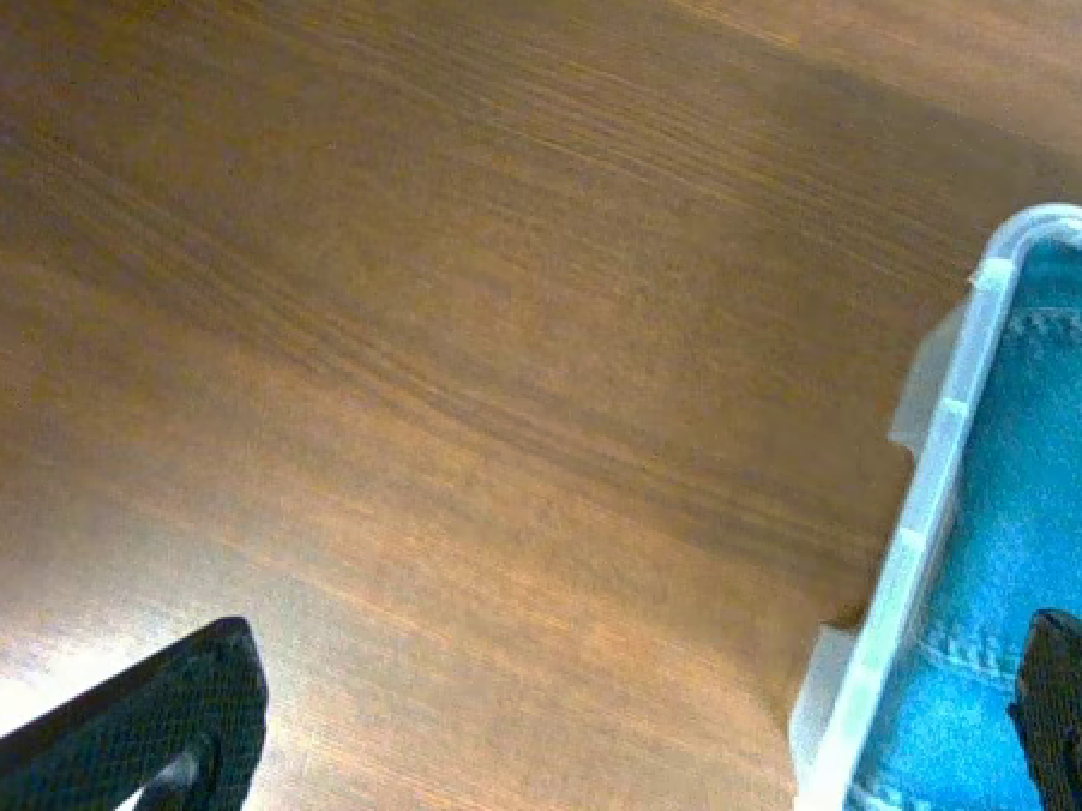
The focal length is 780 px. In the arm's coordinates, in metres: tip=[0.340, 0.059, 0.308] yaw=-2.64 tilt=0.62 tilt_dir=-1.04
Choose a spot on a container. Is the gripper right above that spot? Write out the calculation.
Container: at (845, 675)
Spot straight below the gripper: (655, 544)
Offset right in the image ≈ 0.068 m
Offset up in the image ≈ -0.040 m
Image right, in the arm's axes = (cos(yaw), sin(yaw)) = (cos(-2.64), sin(-2.64)) = (-0.877, -0.481)
Image up, in the arm's axes = (-sin(yaw), cos(yaw)) = (0.481, -0.877)
Move = offset right × image right + offset up × image up = 0.068 × (-0.877, -0.481) + (-0.040) × (0.481, -0.877) = (-0.079, 0.002) m
Target = tip + move = (0.340, 0.059) + (-0.079, 0.002) = (0.261, 0.061) m
Distance to move = √((-0.079)² + 0.002²) = 0.079 m
Lined up (within 0.02 m)? 0.079 ≥ 0.02, so no
